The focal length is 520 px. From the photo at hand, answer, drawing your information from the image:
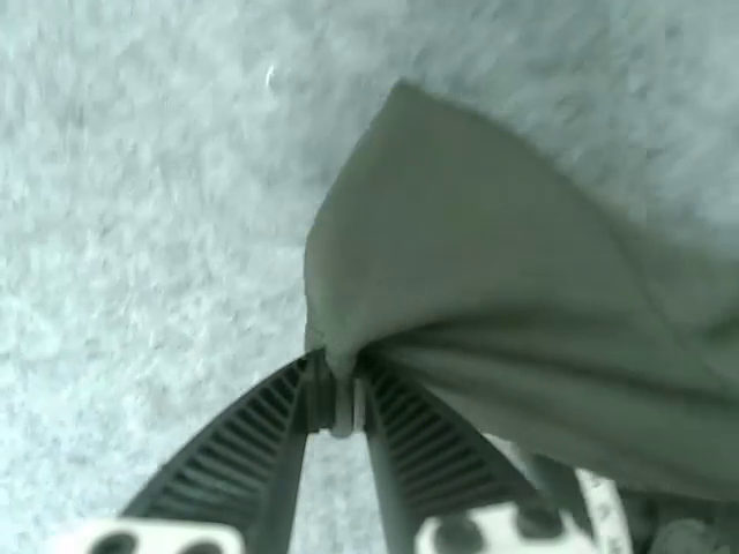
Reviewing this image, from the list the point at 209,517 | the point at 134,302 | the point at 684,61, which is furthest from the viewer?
the point at 134,302

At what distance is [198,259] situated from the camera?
0.567 ft

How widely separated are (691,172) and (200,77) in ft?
0.498

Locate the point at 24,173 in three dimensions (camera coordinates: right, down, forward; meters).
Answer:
(-0.111, -0.034, 0.169)

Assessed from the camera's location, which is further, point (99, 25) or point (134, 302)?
point (134, 302)

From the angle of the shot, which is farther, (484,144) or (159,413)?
(159,413)

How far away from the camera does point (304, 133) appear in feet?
0.527

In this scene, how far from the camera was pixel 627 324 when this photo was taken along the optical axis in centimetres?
16.0

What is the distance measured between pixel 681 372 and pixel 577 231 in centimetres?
5.5

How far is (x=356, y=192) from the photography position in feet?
0.513

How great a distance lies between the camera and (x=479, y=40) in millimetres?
153

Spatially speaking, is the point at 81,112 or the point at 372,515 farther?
the point at 372,515

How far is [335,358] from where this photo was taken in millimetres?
128

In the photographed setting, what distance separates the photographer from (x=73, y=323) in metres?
0.181

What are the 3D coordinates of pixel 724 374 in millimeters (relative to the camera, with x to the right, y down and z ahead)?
(111, 30, 162)

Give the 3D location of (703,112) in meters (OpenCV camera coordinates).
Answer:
(0.100, -0.049, 0.155)

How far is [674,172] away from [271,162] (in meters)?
0.124

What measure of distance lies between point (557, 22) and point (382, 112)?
56 millimetres

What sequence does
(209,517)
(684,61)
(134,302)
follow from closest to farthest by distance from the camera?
(209,517) → (684,61) → (134,302)

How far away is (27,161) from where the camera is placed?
168mm

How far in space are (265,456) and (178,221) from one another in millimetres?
101

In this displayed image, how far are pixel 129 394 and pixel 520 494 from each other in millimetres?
150

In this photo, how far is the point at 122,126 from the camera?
163 mm
